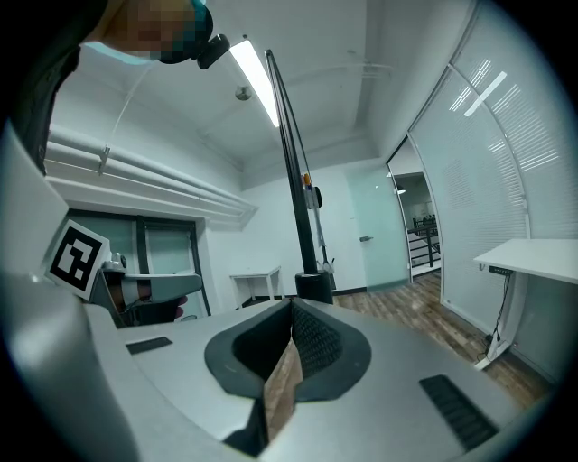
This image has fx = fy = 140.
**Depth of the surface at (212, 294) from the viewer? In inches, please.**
Approximately 77.9 inches

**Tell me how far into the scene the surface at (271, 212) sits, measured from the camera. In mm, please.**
Approximately 2864 millimetres

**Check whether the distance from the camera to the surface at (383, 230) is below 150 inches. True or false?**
True

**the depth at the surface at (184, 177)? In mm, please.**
Approximately 1237 millimetres

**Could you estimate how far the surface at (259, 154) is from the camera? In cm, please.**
Approximately 303.8 centimetres

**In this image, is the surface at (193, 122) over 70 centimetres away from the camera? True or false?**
True

